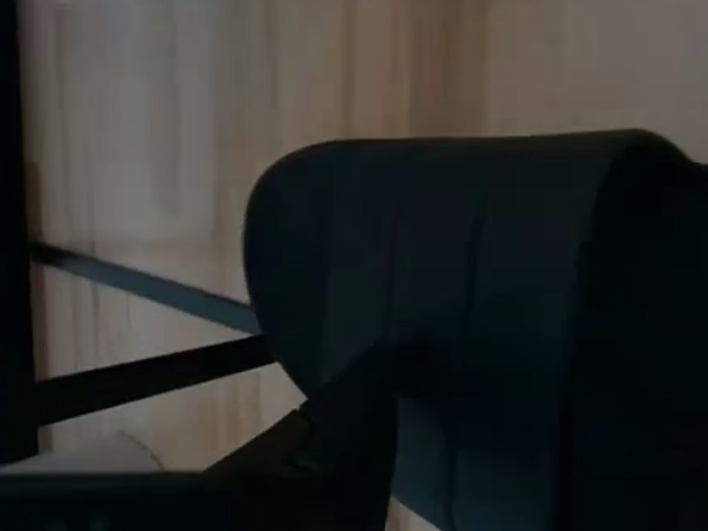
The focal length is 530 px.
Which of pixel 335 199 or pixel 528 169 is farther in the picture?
pixel 335 199

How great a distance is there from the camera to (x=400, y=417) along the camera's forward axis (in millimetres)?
106

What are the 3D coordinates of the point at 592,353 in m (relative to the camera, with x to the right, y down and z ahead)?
(0.040, 0.015, 0.084)

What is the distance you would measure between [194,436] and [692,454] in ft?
0.713

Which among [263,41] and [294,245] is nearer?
[294,245]

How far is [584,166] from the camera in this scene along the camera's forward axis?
8.3 cm

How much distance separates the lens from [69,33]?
0.918 ft

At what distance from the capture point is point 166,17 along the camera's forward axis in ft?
0.772

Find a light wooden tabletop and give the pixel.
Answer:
(217, 127)

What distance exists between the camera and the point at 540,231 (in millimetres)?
85

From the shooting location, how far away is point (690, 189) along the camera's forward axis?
4.19 inches

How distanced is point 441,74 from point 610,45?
4.9 centimetres

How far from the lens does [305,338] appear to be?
136 mm

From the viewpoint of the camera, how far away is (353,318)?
0.385 feet

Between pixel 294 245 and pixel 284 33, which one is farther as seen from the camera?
pixel 284 33

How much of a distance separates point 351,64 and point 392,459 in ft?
0.436

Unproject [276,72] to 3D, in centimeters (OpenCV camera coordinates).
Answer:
(-2.8, -7.0, 20.0)
